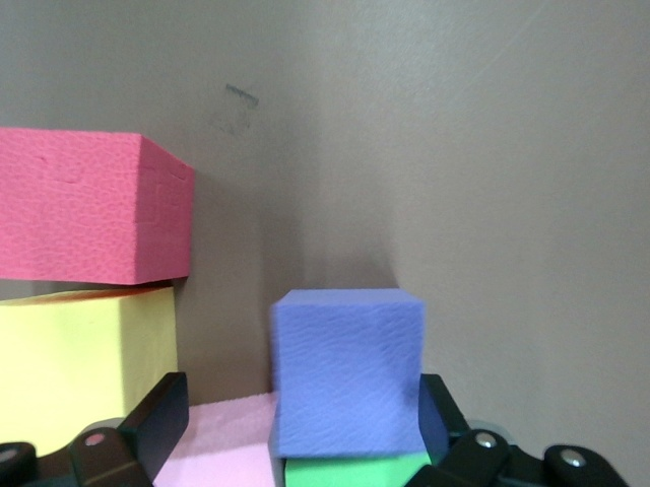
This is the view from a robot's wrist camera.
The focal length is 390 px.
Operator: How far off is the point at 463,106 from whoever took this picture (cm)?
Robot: 21.5 centimeters.
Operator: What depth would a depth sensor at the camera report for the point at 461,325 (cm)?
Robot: 21.3 centimeters.
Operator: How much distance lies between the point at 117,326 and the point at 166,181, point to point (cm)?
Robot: 6.7 centimeters.
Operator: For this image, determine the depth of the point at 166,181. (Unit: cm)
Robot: 18.0 centimeters.
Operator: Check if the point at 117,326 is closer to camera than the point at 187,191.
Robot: Yes.
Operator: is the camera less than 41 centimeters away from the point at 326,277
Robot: Yes.
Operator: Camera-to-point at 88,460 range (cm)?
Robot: 9.5 centimeters.
